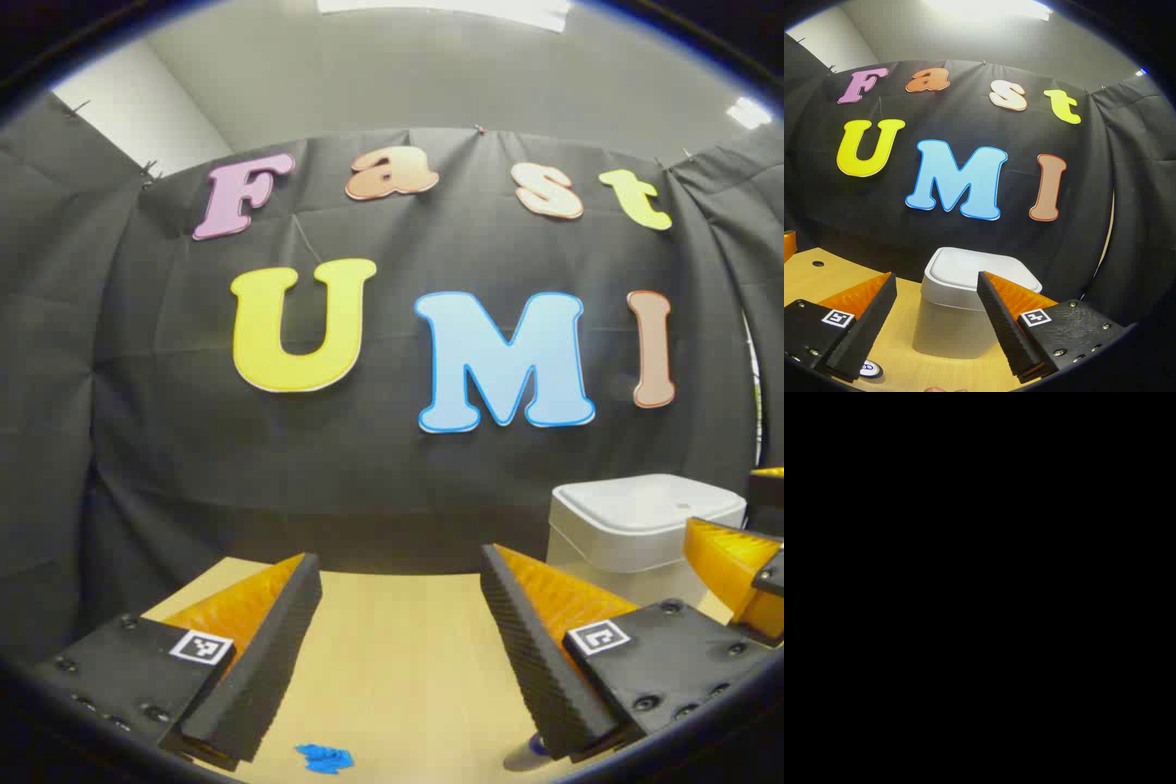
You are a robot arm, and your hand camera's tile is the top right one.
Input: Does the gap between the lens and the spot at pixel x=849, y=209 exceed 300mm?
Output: Yes
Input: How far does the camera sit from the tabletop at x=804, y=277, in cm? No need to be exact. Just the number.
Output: 27
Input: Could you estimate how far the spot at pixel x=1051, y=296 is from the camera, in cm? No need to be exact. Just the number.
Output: 67
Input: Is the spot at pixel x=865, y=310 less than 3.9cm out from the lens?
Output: No
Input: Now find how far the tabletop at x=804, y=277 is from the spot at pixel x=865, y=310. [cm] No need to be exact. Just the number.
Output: 58
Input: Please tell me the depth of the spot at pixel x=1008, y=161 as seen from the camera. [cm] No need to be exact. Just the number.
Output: 64
